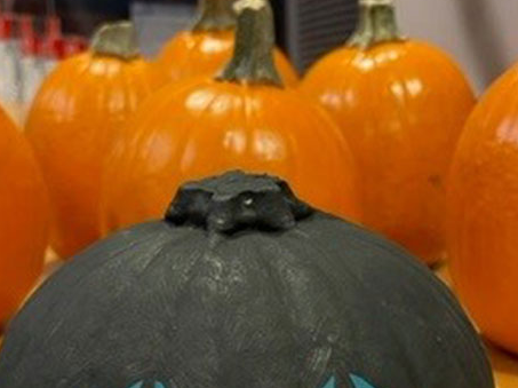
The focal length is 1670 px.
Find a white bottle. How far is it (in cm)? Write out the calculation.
Pixel: (4, 58)
Opposite edges: (2, 14), (5, 102)
Span in the image = sqrt((5 - 2)^2 + (102 - 14)^2) = 88 px
Real span ≈ 11.8 cm
Depth = focal length * real span / span in the image = 1670 * 11.8 / 88 = 223.9 cm
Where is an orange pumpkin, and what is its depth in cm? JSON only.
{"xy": [396, 123], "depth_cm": 112.7}
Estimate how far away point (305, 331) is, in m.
0.569
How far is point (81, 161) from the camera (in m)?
1.170
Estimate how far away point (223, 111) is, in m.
0.964
